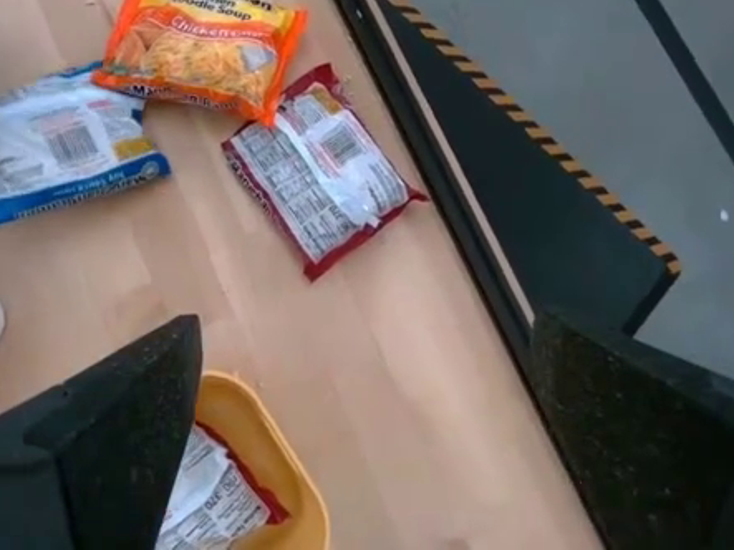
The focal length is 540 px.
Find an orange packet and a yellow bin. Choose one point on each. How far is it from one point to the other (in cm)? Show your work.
Orange packet: pixel (202, 42), depth ≈ 41.8 cm
Yellow bin: pixel (232, 411), depth ≈ 36.4 cm
Offset across the image ≈ 27.2 cm
Depth offset = 41.8 − 36.4 = 5.4 cm
Distance = √(offset across the image² + depth offset²) = √(27.2² + 5.4²) = 27.7 cm
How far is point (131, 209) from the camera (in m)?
0.434
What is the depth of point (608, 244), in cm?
136.4
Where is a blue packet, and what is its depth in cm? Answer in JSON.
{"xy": [55, 146], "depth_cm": 39.6}
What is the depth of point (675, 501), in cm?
6.8
